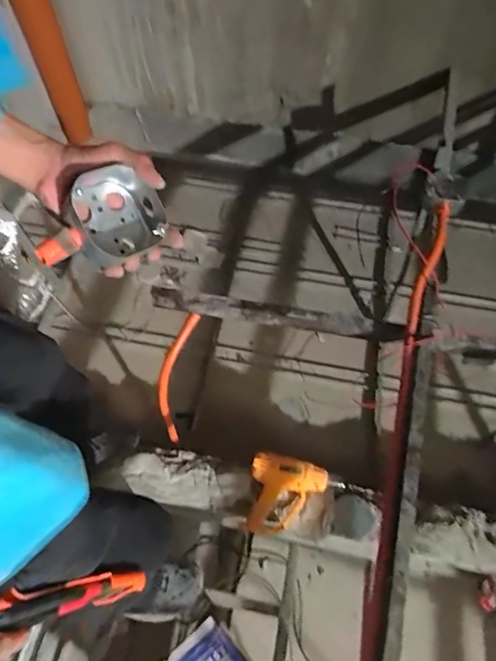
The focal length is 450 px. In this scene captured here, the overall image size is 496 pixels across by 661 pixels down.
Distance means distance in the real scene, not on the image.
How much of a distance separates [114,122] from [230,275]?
941mm

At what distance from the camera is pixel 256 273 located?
2.110 metres

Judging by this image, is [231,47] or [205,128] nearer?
[231,47]

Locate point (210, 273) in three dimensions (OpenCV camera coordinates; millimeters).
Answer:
(-168, -251, 2004)

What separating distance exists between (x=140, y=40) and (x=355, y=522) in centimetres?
173.1

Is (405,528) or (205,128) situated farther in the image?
(205,128)

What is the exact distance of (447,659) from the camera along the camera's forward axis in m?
1.228

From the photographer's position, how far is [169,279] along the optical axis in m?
2.002

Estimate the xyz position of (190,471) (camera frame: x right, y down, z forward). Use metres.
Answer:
(-0.164, 0.403, 1.270)

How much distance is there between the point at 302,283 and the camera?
192.9cm

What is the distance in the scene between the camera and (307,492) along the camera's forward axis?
1.186 metres

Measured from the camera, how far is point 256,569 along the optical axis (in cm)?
131.7

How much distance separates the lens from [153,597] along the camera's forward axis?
0.997 meters

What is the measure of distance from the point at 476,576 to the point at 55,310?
1.739 meters

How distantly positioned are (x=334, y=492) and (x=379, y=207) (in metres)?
1.470

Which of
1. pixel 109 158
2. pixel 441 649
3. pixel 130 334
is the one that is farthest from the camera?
pixel 130 334

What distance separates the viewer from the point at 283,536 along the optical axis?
4.185 ft

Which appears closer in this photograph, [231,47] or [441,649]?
[441,649]

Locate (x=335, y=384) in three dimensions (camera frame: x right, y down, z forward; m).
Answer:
(0.344, 0.212, 1.757)

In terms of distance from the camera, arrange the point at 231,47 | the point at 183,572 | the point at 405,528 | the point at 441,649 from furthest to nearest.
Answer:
the point at 231,47 → the point at 441,649 → the point at 183,572 → the point at 405,528

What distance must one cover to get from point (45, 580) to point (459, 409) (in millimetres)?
1628

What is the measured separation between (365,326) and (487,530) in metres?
0.736

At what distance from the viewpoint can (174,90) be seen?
171.3 centimetres
